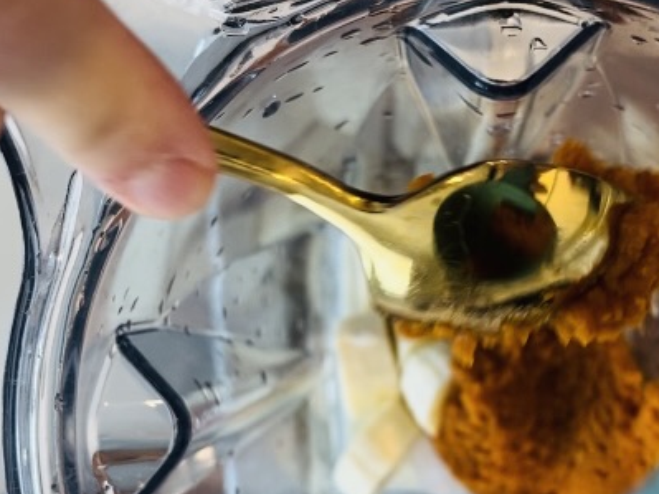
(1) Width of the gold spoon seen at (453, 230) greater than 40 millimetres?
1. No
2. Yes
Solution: 1.
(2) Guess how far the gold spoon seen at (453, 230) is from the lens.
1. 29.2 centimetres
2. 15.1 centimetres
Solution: 1.
